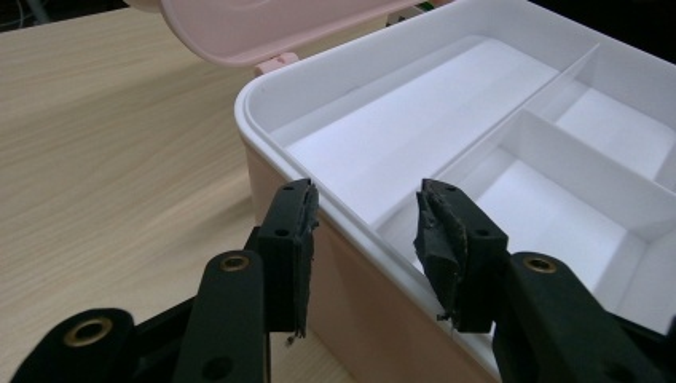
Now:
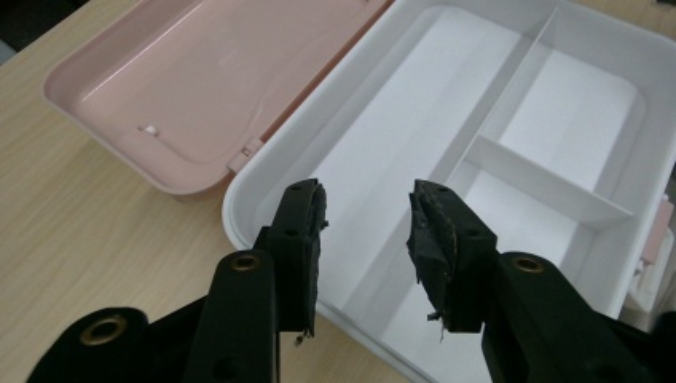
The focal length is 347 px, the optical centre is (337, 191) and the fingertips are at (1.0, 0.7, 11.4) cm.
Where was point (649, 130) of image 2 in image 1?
out of view
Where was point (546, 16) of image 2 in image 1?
[586, 51]
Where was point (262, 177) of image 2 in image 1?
[288, 95]
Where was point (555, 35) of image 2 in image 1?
[594, 74]
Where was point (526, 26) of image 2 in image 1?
[565, 64]
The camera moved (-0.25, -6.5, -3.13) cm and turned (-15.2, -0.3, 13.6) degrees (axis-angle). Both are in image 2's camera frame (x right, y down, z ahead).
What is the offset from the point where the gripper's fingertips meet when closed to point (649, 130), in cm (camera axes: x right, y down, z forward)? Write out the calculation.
In image 1: out of view, so can't triangulate
Depth ≈ 18.5 cm
Right of the camera ≈ 16.8 cm
Down from the camera ≈ -3.3 cm
From the fingertips = (right, down, depth) − fingertips = (16.8, -3.3, 18.5) − (1.0, 0.7, 11.4) = (15.8, -4.0, 7.1) cm
Between the fingers? no
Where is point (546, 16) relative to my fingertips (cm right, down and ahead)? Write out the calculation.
In image 1: (586, 51)
Lens distortion: small
With the camera's turn undone = (586, 51) rotated by (15.2, 0.3, -13.6) degrees = (577, -144)
Disparity in y = -144 − 16 = -160 px
Pixels from centre = -144 − 191 = -335 px
Depth = (focal length × move down − pixels from centre × move ahead) / disparity = (347 × (-6.5) − (-335) × (-3.13)) / (-160) = (-2255.5 − 1048.55) / (-160) = -3304.05 / (-160) = 20.7 cm
Right of the camera = (x − centre x) × depth / focal length = (546 − 337) × 20.7 / 347 = 12.5 cm
Down from the camera = (y − centre y) × depth / focal length = (16 − 191) × 20.7 / 347 = -10.4 cm
From the fingertips = (right, down, depth) − fingertips = (12.5, -10.4, 20.7) − (1.0, 0.7, 11.4) = (11.5, -11.1, 9.3) cm
Between the fingers? no
